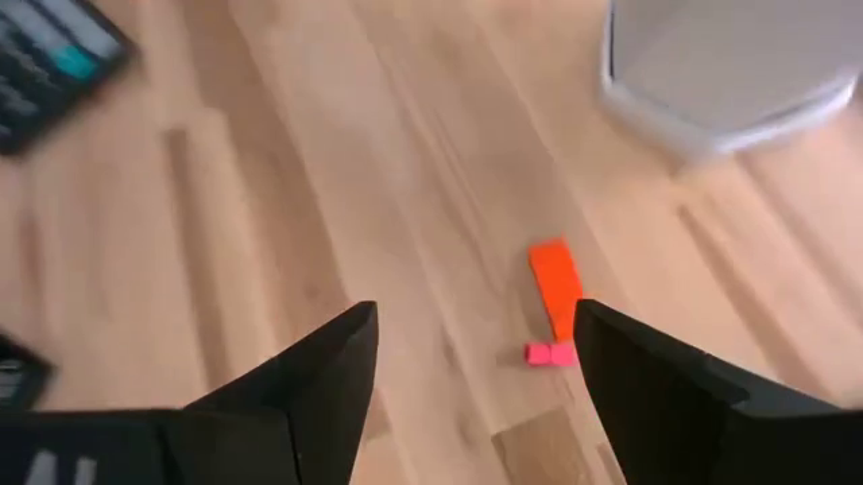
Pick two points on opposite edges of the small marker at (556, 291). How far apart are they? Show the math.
Actual size ~ 2.1 cm
Edge pixels: (542, 296), (580, 283)
Apparent size = sqrt((580 - 542)**2 + (296 - 283)**2) = 40 px
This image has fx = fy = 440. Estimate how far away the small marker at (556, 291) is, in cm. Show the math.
Depth = focal length * actual size / apparent size = 440 * 2.1 / 40 = 23.1 cm
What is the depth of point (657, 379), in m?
0.07
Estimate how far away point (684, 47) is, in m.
0.17
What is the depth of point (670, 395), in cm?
6.8
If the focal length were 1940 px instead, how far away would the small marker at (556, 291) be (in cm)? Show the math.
Depth = focal length * actual size / apparent size = 1940 * 2.1 / 40 = 101.8 cm
